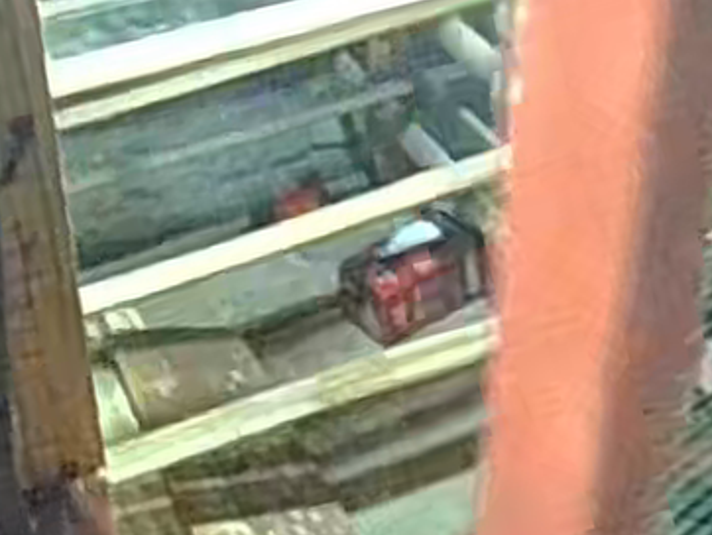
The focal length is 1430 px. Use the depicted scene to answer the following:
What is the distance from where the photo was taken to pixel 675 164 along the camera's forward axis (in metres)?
0.34

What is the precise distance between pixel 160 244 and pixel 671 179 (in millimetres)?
1519

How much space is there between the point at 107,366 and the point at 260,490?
224mm

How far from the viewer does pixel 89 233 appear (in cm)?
178.6

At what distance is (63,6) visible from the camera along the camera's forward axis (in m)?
1.62

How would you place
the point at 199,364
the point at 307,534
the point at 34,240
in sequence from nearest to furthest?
the point at 34,240
the point at 307,534
the point at 199,364

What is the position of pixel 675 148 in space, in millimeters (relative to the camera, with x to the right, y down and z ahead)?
(74, -28, 332)

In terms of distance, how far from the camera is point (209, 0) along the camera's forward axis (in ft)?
5.41

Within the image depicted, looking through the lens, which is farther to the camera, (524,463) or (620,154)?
(524,463)

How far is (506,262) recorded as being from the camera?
1.246 feet

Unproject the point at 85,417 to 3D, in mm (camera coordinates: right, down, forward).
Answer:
(-134, 75, 716)

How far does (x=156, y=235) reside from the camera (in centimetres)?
181.0

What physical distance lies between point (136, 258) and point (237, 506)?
21.12 inches

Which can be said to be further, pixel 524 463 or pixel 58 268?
pixel 58 268

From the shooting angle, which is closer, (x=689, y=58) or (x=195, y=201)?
(x=689, y=58)

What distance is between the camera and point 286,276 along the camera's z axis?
5.608 feet

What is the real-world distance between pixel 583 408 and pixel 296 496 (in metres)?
1.02

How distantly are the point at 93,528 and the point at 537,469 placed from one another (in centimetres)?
38.5

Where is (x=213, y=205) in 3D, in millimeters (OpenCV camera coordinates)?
(-179, -78, 1805)

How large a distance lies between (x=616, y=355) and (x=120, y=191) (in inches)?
57.48

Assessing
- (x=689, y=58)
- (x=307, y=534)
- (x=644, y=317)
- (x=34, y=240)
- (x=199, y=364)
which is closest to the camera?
(x=689, y=58)

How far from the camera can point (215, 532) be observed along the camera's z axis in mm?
1330

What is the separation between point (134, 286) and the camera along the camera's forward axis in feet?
5.41
